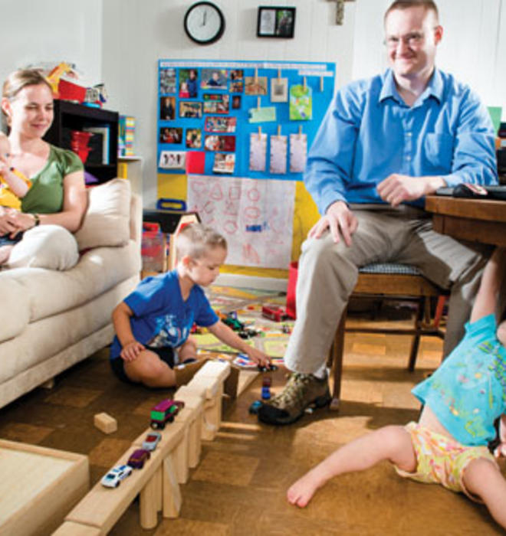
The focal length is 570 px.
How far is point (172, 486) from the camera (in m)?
1.228
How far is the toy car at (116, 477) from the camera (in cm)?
106.1
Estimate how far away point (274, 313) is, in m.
3.045
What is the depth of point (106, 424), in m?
1.615
